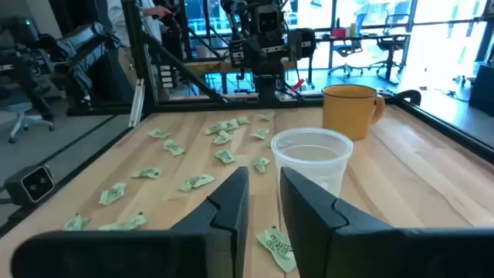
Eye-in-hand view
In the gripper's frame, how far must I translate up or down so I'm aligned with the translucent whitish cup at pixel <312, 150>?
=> down 9.9 centimetres
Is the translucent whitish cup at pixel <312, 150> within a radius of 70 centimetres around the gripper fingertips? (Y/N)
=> Y
